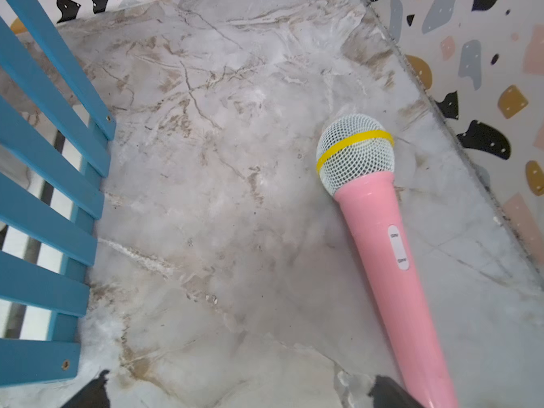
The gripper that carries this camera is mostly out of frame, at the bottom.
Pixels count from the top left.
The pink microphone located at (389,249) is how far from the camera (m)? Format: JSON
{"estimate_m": 0.164}
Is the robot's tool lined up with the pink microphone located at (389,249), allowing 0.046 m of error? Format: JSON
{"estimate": false}
